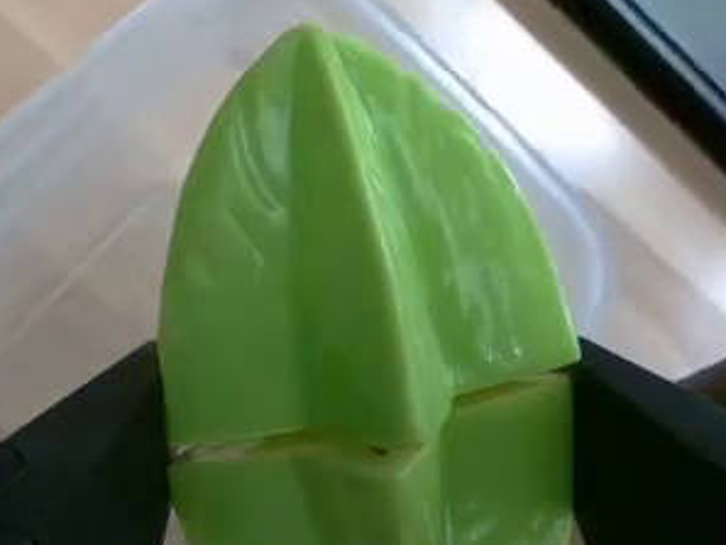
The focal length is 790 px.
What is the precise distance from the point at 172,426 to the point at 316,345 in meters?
0.02

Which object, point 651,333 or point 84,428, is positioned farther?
point 651,333

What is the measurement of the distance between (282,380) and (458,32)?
0.25 m

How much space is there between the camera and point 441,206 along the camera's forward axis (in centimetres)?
9.5

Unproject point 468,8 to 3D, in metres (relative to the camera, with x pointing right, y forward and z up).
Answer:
(0.041, 0.321, 0.106)

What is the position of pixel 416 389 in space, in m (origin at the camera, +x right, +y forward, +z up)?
(0.006, 0.089, -0.013)

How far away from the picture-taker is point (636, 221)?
1.097 ft

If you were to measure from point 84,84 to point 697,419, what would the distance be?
0.20 m

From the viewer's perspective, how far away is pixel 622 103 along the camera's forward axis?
35.1cm

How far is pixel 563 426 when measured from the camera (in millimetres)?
98

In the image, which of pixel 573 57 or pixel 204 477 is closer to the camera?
pixel 204 477

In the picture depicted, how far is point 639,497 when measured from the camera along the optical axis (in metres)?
0.08

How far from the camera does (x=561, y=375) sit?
98mm

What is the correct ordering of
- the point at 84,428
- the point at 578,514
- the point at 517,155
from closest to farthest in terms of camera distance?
the point at 84,428
the point at 578,514
the point at 517,155

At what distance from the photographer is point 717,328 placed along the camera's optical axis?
1.114 ft

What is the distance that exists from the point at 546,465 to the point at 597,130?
26.6cm

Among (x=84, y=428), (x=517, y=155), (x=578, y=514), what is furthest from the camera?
(x=517, y=155)

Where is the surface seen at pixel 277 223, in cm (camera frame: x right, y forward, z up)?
(-1.0, 9.3, 0.6)

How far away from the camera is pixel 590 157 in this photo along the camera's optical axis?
332 millimetres

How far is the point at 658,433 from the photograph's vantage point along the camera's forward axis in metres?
0.08

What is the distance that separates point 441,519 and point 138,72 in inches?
7.45
